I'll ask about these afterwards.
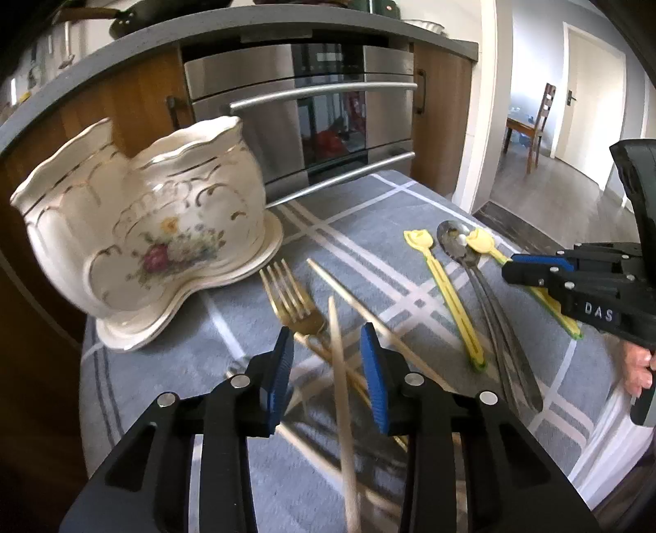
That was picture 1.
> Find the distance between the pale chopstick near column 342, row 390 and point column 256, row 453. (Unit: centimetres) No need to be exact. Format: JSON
{"value_cm": 6}
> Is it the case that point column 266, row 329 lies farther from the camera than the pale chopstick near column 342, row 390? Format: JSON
{"value": true}
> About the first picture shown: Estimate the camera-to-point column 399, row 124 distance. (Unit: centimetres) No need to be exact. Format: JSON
{"value_cm": 62}
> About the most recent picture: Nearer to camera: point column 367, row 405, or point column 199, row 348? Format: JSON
{"value": "point column 367, row 405"}
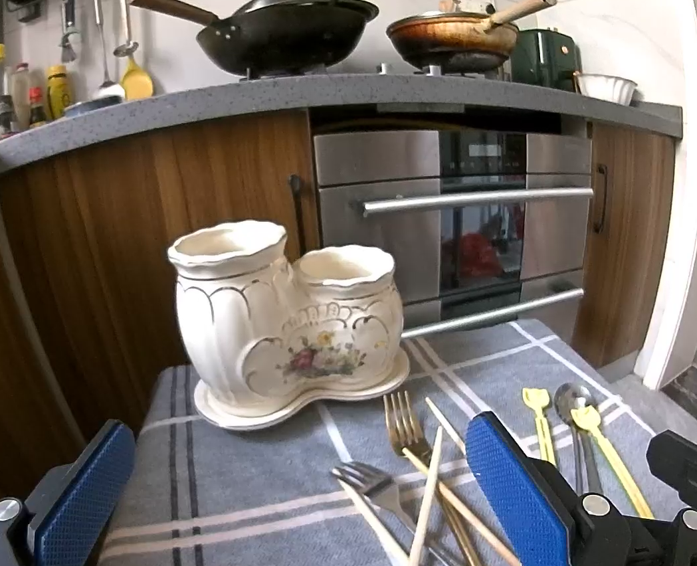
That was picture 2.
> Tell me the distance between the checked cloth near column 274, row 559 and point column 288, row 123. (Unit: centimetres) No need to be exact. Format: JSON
{"value_cm": 51}
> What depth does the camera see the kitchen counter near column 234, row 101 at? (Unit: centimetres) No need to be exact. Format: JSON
{"value_cm": 47}
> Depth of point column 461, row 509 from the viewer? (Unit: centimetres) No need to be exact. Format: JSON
{"value_cm": 23}
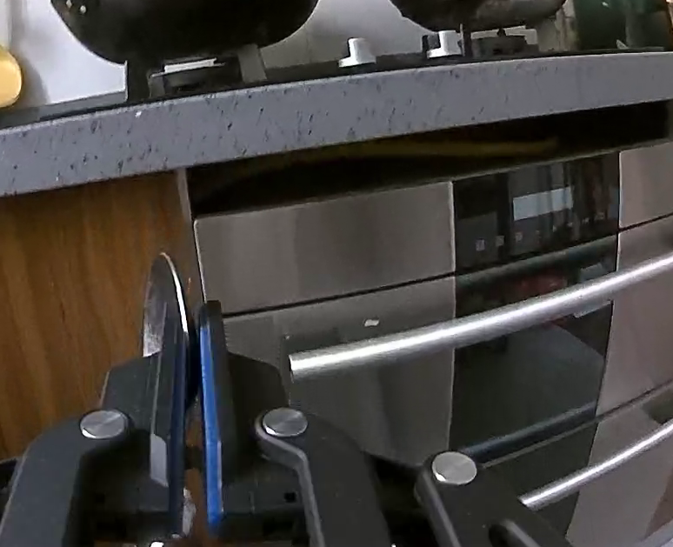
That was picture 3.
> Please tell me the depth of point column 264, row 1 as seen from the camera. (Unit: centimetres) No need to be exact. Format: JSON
{"value_cm": 53}
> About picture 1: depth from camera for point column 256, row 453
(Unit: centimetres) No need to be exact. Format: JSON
{"value_cm": 11}
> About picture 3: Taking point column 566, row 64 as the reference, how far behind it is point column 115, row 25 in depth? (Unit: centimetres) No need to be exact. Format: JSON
{"value_cm": 11}
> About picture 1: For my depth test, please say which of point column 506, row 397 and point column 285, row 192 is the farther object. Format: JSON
{"value": "point column 285, row 192"}
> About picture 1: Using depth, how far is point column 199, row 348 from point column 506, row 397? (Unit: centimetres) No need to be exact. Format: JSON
{"value_cm": 21}
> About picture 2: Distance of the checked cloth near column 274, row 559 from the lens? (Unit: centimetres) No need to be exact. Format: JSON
{"value_cm": 20}
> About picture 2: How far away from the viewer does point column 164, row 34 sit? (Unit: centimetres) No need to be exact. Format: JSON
{"value_cm": 87}
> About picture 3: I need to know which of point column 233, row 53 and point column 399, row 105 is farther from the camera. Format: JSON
{"value": "point column 233, row 53"}
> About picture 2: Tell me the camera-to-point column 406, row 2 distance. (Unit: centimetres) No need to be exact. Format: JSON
{"value_cm": 104}
